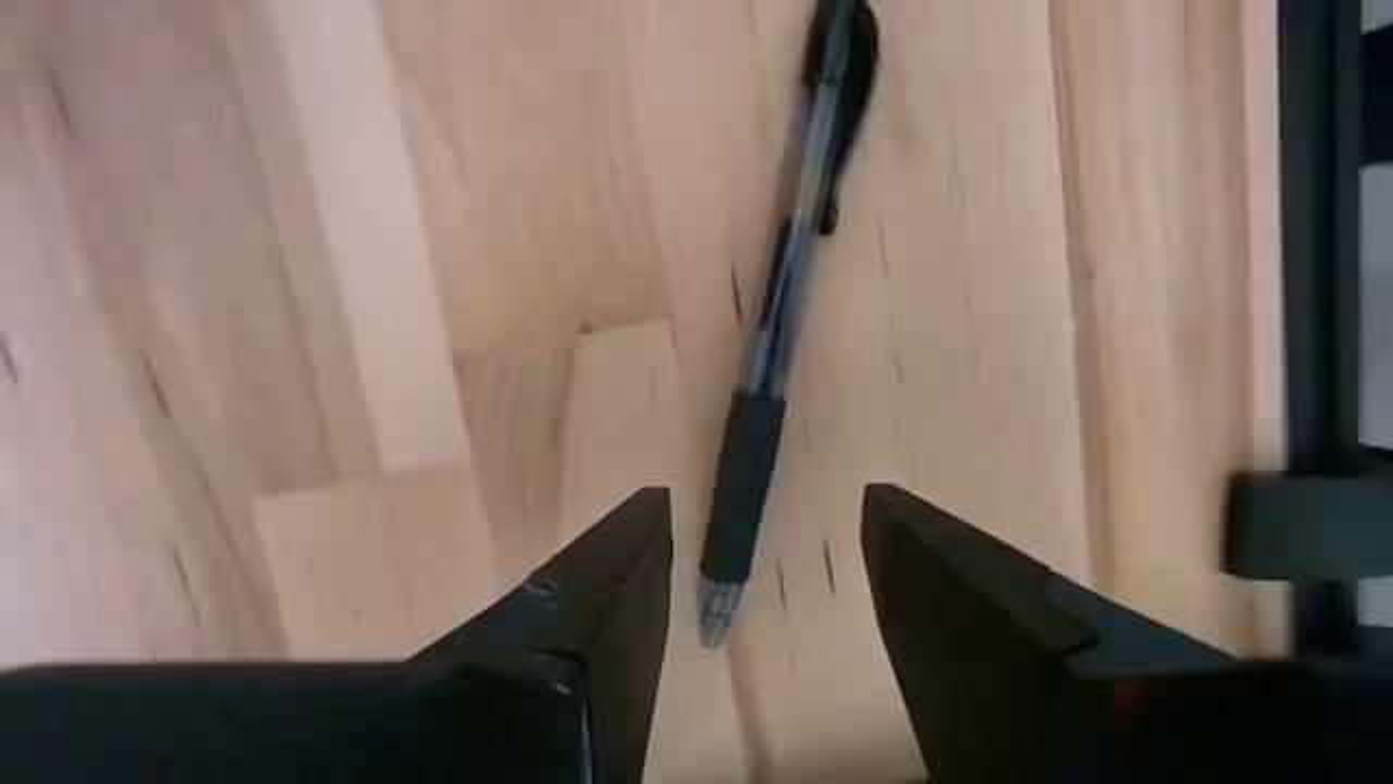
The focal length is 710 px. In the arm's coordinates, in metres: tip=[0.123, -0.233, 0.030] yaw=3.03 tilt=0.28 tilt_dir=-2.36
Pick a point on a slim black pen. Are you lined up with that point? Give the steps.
Slim black pen: at (778, 327)
Spot straight below the gripper: (722, 468)
Gap right in the image ≈ 0.012 m
Gap up in the image ≈ 0.029 m
Image right, in the arm's axes = (cos(yaw), sin(yaw)) = (cos(3.03), sin(3.03)) = (-0.994, 0.111)
Image up, in the arm's axes = (-sin(yaw), cos(yaw)) = (-0.111, -0.994)
Move = gap right * image right + gap up * image up = 0.012 * (-0.994, 0.111) + 0.029 * (-0.111, -0.994) = (-0.015, -0.027) m
Goal = tip + move = (0.123, -0.233) + (-0.015, -0.027) = (0.108, -0.260) m
Length of the move = sqrt((-0.015)^2 + (-0.027)^2) = 0.031 m
Lined up (within 0.02 m)? 0.031 >= 0.02, so no
